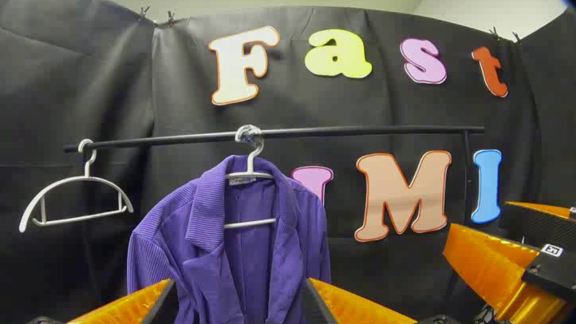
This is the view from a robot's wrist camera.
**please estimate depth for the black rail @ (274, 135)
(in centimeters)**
43.1 cm

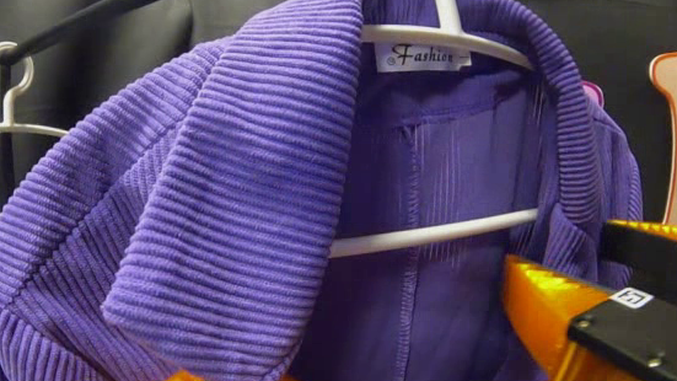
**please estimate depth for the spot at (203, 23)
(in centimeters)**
59.5 cm

